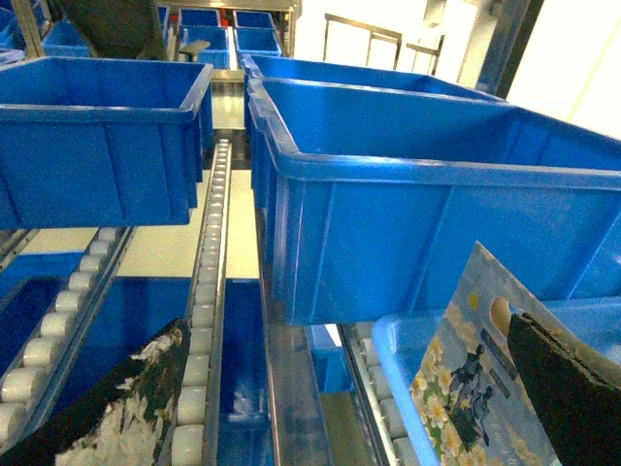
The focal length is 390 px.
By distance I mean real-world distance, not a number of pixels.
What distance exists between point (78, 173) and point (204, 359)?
0.310m

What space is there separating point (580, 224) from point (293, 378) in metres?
0.305

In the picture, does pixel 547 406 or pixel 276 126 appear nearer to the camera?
pixel 547 406

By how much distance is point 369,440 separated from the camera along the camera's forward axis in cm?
32.9

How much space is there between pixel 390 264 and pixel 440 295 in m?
0.075

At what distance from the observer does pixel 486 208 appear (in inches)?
13.14

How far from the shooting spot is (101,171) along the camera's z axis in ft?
1.642

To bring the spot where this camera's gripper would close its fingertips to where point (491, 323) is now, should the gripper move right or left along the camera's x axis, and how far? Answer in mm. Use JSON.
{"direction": "right", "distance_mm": 99}

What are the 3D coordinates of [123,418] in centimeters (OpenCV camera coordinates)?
(-3.6, 3.2, 7.1)

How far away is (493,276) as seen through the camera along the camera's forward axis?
243mm

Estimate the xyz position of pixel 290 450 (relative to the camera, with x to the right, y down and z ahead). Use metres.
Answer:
(-0.020, 0.145, 0.272)

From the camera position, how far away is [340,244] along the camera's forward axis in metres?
0.320

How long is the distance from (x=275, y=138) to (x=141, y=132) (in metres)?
0.257

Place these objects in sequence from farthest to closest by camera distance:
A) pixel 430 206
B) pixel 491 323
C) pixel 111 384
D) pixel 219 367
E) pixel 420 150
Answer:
pixel 420 150
pixel 219 367
pixel 430 206
pixel 491 323
pixel 111 384

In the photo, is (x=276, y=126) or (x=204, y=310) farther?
(x=204, y=310)

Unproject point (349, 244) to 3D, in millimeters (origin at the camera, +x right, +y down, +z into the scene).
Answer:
(25, 1, 322)

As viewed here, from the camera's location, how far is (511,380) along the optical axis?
0.225 meters

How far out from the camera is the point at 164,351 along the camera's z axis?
0.084m

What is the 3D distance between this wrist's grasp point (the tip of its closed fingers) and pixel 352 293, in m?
0.257

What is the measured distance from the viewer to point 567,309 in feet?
1.362

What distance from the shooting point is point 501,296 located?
236mm

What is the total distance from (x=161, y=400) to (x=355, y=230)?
0.801 feet

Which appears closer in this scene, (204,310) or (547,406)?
(547,406)

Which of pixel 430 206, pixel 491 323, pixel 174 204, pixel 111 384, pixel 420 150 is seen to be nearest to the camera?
pixel 111 384

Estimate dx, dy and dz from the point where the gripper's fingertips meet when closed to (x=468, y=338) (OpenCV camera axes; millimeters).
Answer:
(93, 42, 166)

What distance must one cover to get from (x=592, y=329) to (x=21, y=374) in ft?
1.834

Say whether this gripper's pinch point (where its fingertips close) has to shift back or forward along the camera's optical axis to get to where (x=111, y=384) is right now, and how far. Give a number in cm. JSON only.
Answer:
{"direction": "back", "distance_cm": 2.7}
